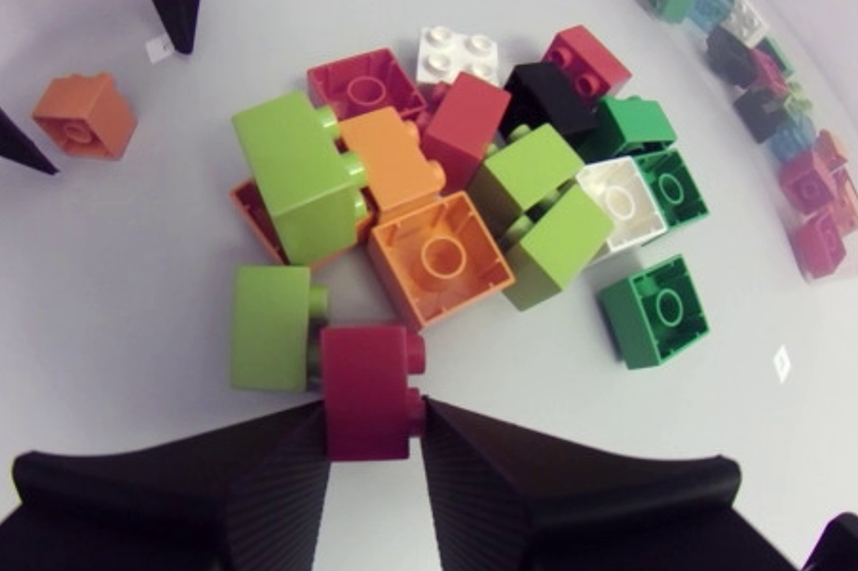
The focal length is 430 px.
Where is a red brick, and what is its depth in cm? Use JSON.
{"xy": [371, 378], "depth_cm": 9.5}
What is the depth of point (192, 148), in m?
0.15
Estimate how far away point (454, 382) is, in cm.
13.5
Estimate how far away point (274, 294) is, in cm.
10.5
